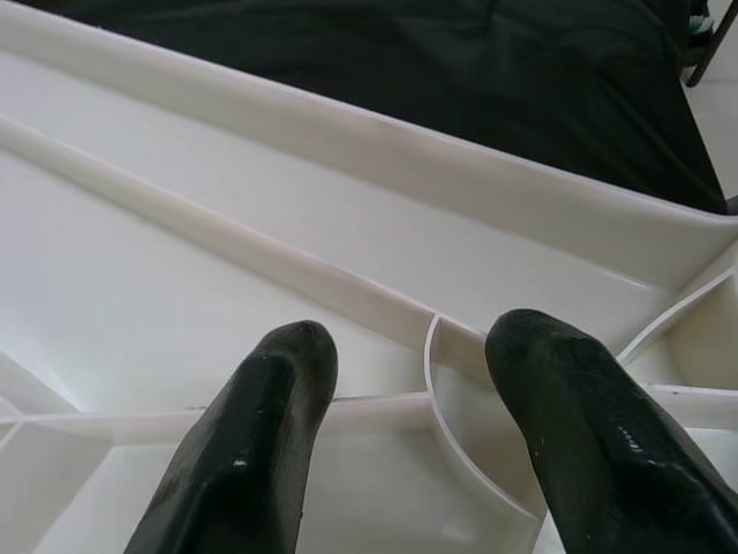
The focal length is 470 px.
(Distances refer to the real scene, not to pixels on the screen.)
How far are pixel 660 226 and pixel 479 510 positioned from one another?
89 mm

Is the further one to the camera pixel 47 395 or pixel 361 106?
pixel 361 106

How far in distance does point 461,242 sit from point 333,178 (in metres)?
0.052

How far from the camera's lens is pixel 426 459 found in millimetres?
105

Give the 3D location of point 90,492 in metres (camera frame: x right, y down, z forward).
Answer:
(-0.071, 0.053, 0.114)

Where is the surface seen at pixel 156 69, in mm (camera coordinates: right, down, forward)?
(-92, -88, 192)

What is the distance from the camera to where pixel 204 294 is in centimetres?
14.6

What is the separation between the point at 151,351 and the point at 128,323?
1.5 centimetres

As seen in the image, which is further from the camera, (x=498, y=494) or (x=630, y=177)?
(x=630, y=177)

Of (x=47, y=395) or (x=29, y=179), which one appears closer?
(x=47, y=395)

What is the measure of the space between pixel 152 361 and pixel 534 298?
0.112 meters

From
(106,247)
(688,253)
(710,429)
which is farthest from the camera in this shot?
(106,247)

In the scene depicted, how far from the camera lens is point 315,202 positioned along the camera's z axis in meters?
0.159

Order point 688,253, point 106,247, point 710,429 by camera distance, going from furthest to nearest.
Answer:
point 106,247 → point 688,253 → point 710,429

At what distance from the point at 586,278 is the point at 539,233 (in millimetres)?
19

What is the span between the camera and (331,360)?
9.6 centimetres

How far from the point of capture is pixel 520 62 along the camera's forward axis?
0.179 metres

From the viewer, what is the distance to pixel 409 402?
107 millimetres

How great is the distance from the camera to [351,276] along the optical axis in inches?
5.25

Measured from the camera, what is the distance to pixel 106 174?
0.563ft

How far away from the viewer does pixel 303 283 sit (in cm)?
14.1

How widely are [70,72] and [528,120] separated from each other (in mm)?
205

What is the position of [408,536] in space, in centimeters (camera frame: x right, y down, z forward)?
(0.7, 5.6, 10.0)
